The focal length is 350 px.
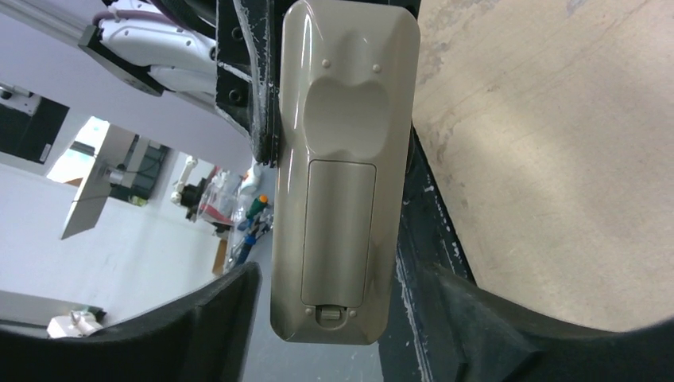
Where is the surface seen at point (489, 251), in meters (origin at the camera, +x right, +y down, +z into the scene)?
(0.115, 0.043, 0.271)

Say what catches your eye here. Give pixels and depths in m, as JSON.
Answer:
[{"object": "battery cover", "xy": [338, 232], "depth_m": 0.127}]

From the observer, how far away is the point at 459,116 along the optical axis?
354 millimetres

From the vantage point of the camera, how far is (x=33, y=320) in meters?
2.080

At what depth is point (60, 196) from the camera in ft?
7.901

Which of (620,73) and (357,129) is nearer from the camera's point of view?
(357,129)

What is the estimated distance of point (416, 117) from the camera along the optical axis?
0.416 metres

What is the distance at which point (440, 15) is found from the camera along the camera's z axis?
44.8 cm

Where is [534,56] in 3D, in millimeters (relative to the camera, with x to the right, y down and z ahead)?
(168, -123, 301)

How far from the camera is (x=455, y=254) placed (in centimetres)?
29.4

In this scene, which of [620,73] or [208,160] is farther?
[208,160]

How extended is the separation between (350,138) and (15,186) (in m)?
3.100

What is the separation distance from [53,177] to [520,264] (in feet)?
10.306

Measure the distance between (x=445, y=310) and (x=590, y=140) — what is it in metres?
0.210

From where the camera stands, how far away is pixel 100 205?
3.719 feet

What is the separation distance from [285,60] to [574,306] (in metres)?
0.218

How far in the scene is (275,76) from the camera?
130mm
